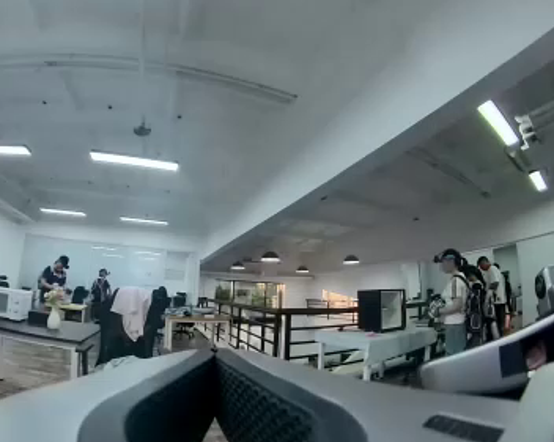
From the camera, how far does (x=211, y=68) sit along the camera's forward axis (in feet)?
7.655

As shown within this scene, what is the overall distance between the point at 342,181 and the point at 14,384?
3.870 metres

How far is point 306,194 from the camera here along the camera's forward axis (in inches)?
96.80

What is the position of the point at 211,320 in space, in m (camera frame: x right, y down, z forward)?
(-0.995, 1.604, 3.487)

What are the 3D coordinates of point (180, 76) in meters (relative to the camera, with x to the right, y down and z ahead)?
(-0.991, -1.659, 2.284)

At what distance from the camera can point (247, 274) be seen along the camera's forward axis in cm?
604.4

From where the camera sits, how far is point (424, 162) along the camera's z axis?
3.974 meters

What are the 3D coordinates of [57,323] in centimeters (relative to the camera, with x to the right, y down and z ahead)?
(-168.4, 81.8, 123.3)

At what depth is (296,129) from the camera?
9.237ft

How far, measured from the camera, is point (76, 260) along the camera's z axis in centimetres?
434.5

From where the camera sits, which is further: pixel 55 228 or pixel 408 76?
pixel 55 228

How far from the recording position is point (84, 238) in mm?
4607

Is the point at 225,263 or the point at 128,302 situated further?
the point at 225,263

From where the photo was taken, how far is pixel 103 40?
1.684m

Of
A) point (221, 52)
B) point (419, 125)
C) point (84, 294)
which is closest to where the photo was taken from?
point (419, 125)

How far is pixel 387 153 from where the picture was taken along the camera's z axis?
5.764 ft

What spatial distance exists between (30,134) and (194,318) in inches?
179.93

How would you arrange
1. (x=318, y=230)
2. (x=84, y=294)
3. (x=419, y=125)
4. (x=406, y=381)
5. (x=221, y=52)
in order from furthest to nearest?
(x=318, y=230), (x=84, y=294), (x=406, y=381), (x=221, y=52), (x=419, y=125)

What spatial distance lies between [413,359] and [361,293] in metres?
1.578

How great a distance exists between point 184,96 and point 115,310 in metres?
2.850

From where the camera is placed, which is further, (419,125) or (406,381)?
(406,381)

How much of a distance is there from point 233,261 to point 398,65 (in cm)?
539.5

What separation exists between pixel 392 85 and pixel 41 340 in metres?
3.080
